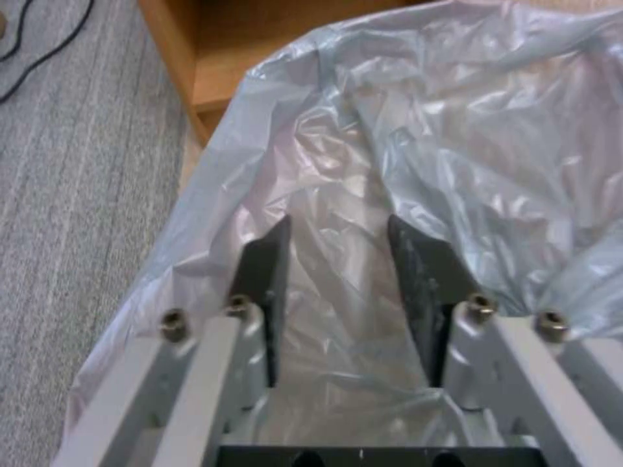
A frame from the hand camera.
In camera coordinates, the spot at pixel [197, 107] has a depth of 45.8cm.
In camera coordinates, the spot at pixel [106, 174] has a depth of 51.3cm.
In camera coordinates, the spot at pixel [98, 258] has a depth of 45.7cm.
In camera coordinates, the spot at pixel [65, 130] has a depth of 55.7cm.
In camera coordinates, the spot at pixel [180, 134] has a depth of 53.2cm.
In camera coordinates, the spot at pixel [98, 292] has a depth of 43.6cm.
